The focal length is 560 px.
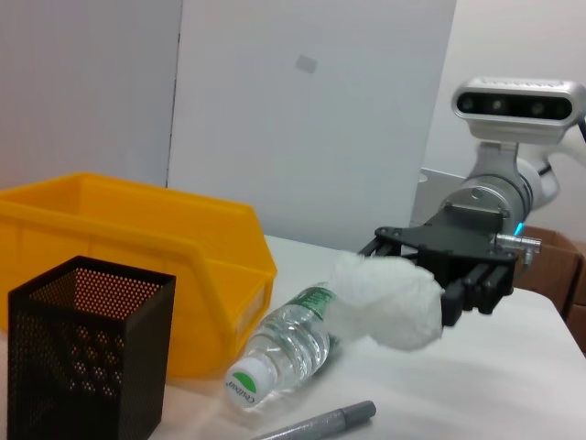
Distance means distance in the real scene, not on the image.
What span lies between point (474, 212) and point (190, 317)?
0.836ft

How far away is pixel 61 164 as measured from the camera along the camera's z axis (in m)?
0.632

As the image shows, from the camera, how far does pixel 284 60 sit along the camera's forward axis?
84.9cm

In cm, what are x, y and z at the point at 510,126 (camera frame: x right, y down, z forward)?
(18.6, -7.9, 46.8)

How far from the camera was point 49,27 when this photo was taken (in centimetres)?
56.7

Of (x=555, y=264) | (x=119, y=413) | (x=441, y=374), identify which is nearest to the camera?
(x=119, y=413)

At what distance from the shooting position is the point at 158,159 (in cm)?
87.7

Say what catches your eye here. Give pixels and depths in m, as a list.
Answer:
- glue [316, 424]: 0.399 m
- yellow bin [206, 298]: 0.420 m

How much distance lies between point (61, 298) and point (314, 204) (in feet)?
1.861

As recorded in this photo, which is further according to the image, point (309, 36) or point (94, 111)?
point (309, 36)

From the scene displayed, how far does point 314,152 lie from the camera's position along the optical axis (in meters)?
0.881

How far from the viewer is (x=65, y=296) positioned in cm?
38.0

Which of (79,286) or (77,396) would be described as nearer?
(77,396)

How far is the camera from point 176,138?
901 mm

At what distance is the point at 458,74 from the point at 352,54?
1.877 metres

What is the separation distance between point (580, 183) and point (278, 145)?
88.75 inches

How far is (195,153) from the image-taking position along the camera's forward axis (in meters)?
0.905

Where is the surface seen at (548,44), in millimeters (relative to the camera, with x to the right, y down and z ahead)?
(1139, -775, 2452)
